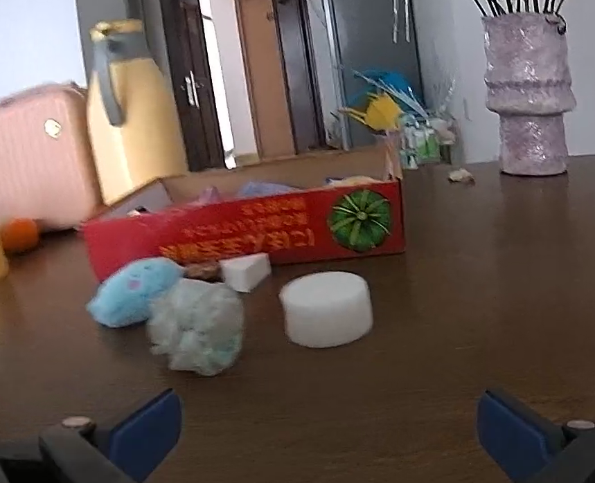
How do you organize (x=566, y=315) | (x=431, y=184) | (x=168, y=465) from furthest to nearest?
1. (x=431, y=184)
2. (x=566, y=315)
3. (x=168, y=465)

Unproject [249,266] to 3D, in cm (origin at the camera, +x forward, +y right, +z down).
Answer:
(45.2, -4.3, 2.2)

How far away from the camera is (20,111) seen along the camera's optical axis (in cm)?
74.2

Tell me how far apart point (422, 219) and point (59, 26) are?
9.737ft

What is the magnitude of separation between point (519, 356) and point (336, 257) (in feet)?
0.753

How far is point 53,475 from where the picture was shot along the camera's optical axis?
8.3 centimetres

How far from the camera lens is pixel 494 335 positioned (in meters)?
0.312

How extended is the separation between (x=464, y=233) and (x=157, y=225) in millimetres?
306

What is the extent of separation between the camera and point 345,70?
3171mm

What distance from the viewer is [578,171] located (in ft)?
2.274

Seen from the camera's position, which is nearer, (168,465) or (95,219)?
(168,465)

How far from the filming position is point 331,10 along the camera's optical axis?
3.063m

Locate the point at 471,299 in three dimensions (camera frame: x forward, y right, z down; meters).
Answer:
(0.365, 0.128, 0.043)

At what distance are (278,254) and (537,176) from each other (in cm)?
43.1

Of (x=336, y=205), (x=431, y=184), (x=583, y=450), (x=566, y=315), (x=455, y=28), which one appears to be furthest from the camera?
(x=455, y=28)

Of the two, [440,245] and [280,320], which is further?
[440,245]

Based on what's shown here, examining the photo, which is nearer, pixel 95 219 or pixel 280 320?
pixel 280 320

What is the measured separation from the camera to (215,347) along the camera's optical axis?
318 mm

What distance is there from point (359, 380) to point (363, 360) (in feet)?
0.076

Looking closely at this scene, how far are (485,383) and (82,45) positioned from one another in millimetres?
3159

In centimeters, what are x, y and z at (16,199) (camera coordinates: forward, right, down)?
(78.8, -48.1, -7.7)

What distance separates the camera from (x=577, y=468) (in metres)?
0.073

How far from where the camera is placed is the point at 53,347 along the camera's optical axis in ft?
1.322
